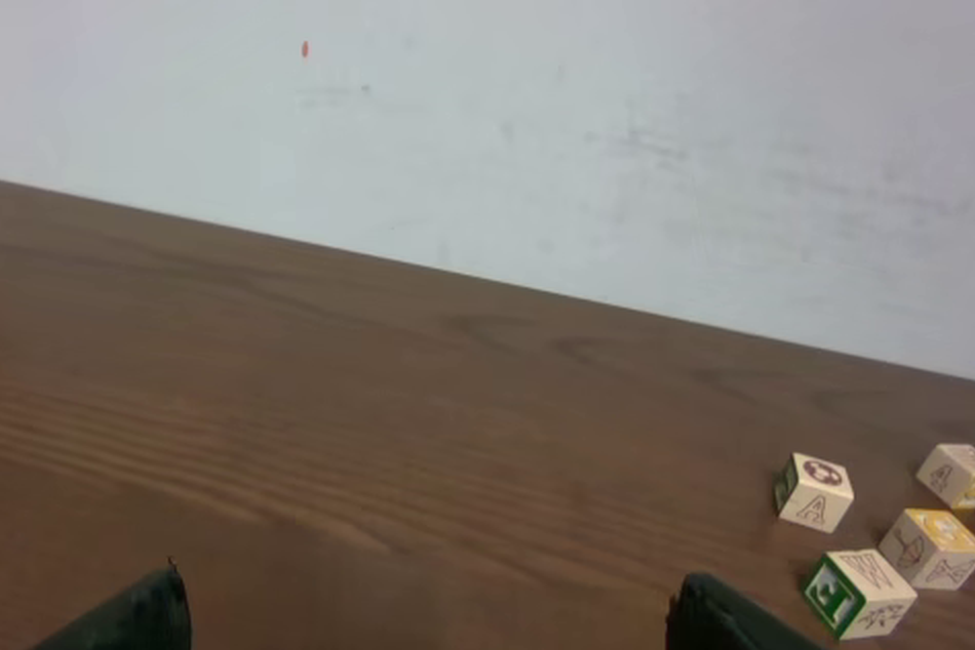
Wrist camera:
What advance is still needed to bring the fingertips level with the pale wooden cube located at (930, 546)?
Roughly 20.0 cm ahead of the tips.
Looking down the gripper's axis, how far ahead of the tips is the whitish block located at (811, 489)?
Around 23.4 cm forward.
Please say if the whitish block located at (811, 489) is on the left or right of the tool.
Right, judging by the image.
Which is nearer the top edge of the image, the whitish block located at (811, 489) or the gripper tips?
The whitish block located at (811, 489) is nearer the top of the image than the gripper tips.
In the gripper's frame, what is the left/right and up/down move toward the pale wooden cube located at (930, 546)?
The sideways and vertical offset from the gripper's axis to the pale wooden cube located at (930, 546) is 26.2 cm right and 16.3 cm down.
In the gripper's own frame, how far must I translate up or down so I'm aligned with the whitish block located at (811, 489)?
In the gripper's frame, the vertical correction needed to align with the whitish block located at (811, 489) is 15.2 cm down.
